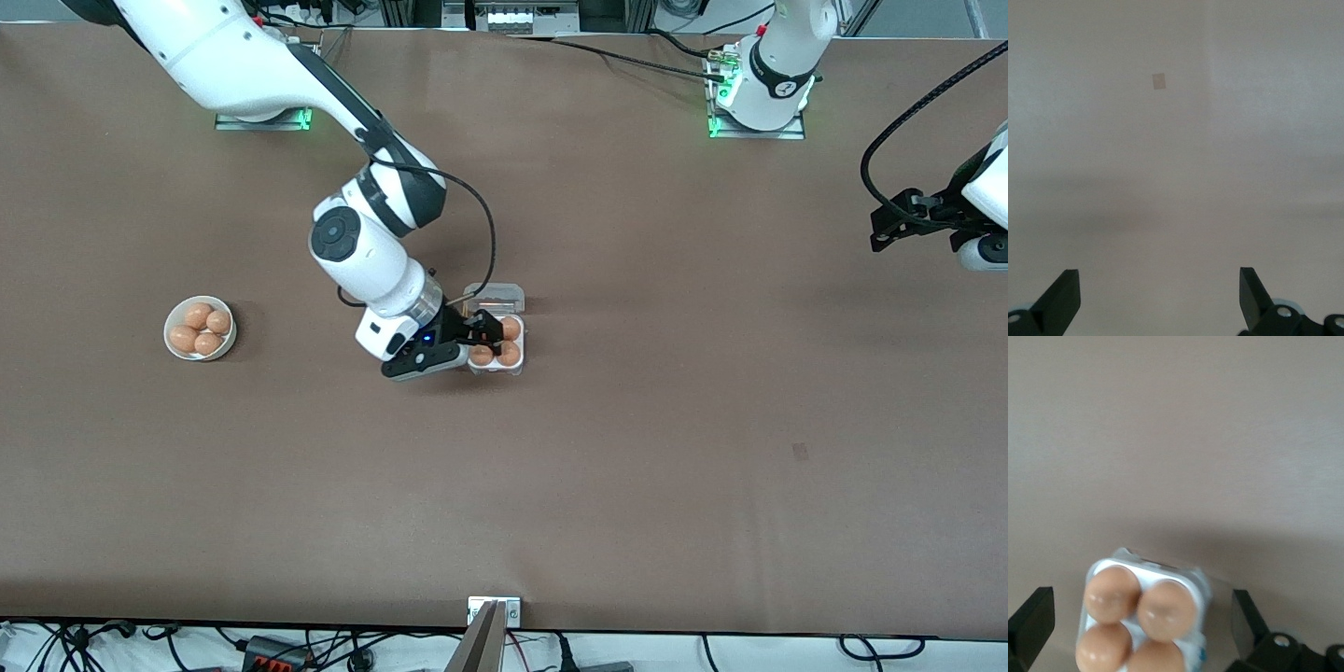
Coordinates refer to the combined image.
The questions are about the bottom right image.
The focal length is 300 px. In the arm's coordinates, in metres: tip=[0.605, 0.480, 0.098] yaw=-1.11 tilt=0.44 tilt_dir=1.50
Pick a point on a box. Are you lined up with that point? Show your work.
Box: pixel (1141, 613)
Going straight down, the gripper lands at: (1180, 575)
Gap right in the picture ≈ -0.016 m
Gap up in the picture ≈ -0.020 m
Picture right, in the arm's axes = (cos(yaw), sin(yaw)) = (cos(-1.11), sin(-1.11)) = (0.445, -0.896)
Picture up, in the arm's axes = (-sin(yaw), cos(yaw)) = (0.896, 0.445)
Move = gap right * picture right + gap up * picture up = -0.016 * (0.445, -0.896) + (-0.020) * (0.896, 0.445) = (-0.025, 0.005) m
Goal = tip + move = (0.605, 0.480) + (-0.025, 0.005) = (0.580, 0.485) m
Length of the move = sqrt((-0.025)^2 + 0.005^2) = 0.025 m
Lined up (within 0.02 m)? 0.025 >= 0.02, so no
